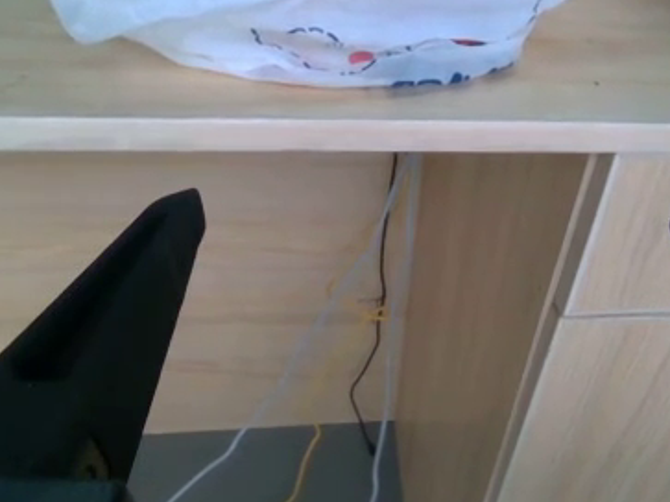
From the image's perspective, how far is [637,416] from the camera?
1.617 ft

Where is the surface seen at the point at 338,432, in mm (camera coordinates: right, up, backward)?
(10, -359, -1203)

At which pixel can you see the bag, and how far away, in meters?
[307, 0], 0.309 meters

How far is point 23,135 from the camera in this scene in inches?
12.51

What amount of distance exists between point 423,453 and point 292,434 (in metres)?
0.389

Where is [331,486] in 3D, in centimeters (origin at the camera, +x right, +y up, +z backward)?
(-0.4, -44.0, -114.5)

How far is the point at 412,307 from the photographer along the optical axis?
0.923 metres

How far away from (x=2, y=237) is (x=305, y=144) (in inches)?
30.92

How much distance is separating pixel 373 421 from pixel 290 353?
243 mm

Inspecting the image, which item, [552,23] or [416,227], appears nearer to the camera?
[552,23]

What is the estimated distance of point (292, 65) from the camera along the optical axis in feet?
1.078

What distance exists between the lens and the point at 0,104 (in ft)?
1.063

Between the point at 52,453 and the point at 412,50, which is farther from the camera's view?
the point at 412,50

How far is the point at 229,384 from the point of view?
117.0 cm

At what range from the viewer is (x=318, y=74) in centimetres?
33.1

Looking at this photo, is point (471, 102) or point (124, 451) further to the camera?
point (471, 102)

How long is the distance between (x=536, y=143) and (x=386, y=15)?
4.22 inches

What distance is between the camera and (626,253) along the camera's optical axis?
0.381m
